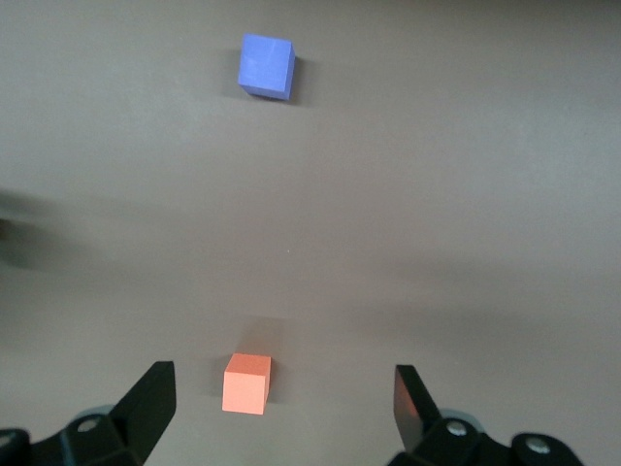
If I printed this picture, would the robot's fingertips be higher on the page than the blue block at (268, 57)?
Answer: no
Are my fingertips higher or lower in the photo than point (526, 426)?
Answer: higher
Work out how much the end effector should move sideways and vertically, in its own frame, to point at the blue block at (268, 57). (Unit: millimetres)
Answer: 42 mm to the left, then 243 mm up
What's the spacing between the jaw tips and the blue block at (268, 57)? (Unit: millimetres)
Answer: about 412 mm
